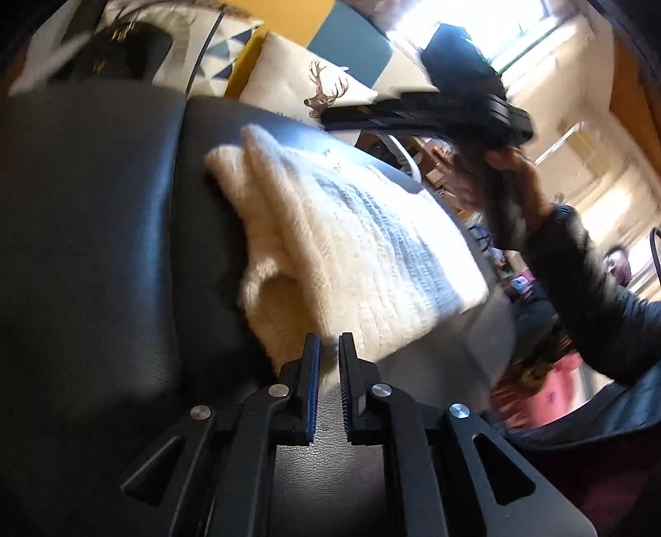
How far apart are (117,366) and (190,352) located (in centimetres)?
4.4

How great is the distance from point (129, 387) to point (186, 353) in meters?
0.040

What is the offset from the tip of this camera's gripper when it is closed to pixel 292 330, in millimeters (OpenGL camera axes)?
(-20, 3, -14)

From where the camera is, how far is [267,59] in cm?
54.6

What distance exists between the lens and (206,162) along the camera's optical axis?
0.589 feet

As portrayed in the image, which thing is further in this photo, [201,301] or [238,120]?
[238,120]

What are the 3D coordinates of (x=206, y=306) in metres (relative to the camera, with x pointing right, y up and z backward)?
(-0.072, -0.019, -0.141)

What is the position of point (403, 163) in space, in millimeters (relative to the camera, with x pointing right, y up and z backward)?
(263, 382, -794)

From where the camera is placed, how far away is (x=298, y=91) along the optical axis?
63.7cm

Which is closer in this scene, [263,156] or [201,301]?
[201,301]

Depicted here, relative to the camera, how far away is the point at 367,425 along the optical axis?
0.223ft

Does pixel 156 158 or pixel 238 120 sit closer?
pixel 156 158

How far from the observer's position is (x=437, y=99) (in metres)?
0.128

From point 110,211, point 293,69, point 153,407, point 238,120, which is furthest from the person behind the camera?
point 293,69

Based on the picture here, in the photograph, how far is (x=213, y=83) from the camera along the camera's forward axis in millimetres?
517

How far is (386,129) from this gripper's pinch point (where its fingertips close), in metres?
0.136

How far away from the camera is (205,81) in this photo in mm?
494

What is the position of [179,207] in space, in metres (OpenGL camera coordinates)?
(-0.111, 0.051, -0.165)

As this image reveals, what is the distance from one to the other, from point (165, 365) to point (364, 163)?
42.8 cm

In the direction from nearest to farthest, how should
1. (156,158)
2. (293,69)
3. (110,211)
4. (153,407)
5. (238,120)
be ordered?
(153,407) → (110,211) → (156,158) → (238,120) → (293,69)

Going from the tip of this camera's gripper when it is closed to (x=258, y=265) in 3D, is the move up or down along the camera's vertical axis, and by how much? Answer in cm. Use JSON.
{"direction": "up", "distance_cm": 4.0}

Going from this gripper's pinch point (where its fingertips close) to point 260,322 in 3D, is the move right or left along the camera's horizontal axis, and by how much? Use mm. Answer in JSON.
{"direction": "left", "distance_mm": 39}

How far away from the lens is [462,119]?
12.7 centimetres

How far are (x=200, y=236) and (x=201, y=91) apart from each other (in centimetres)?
65.4

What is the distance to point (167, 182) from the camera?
0.548ft

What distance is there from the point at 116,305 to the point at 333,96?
86.2 cm

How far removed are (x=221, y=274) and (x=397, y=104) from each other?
0.158m
